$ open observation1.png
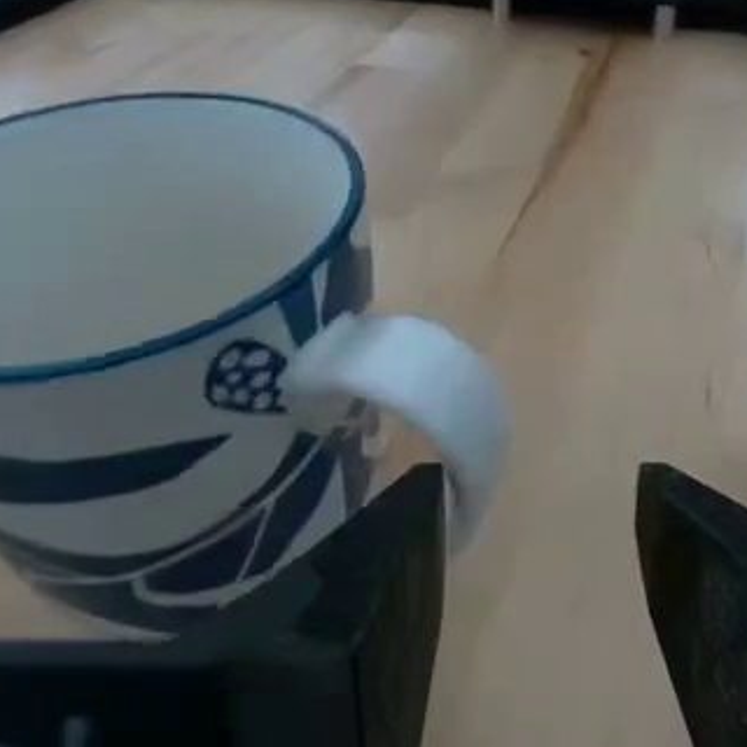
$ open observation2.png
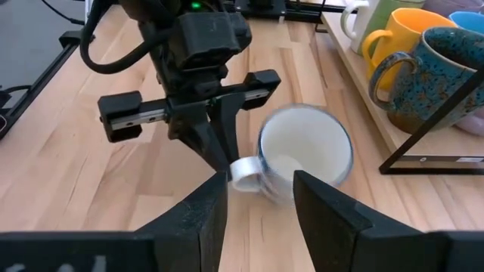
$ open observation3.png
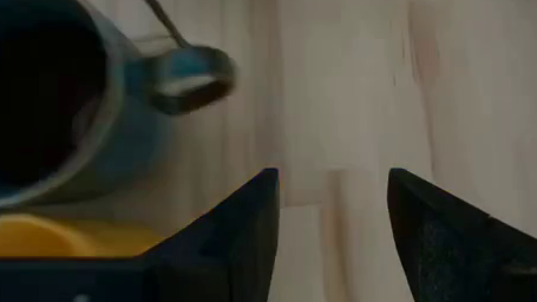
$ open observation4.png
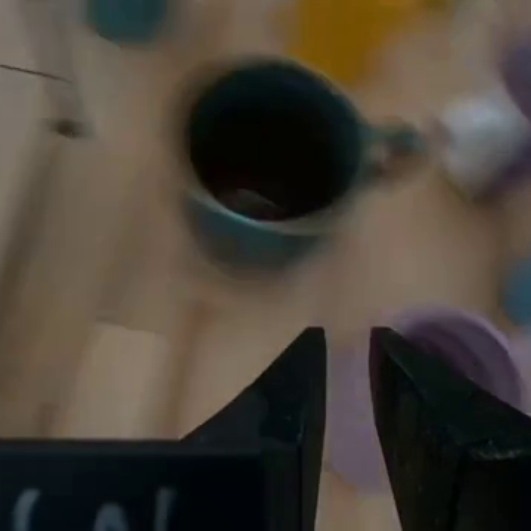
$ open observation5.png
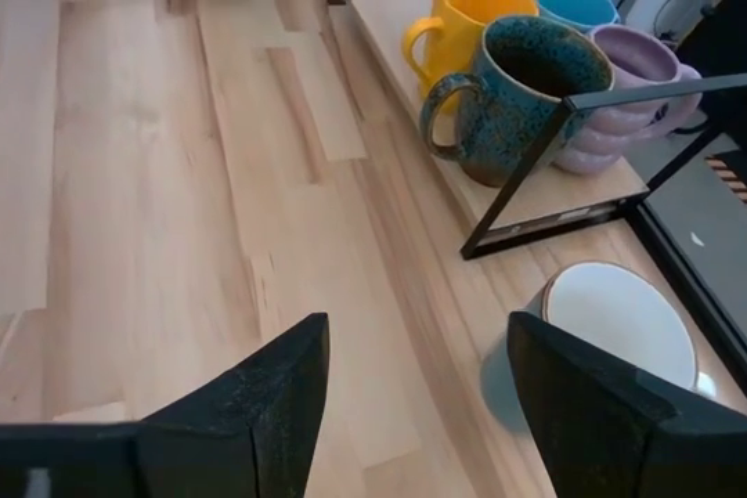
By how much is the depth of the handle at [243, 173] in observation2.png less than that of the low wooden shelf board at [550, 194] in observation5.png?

192mm

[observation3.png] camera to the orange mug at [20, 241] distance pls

around 165mm

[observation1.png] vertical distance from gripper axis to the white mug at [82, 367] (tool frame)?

up: 22mm

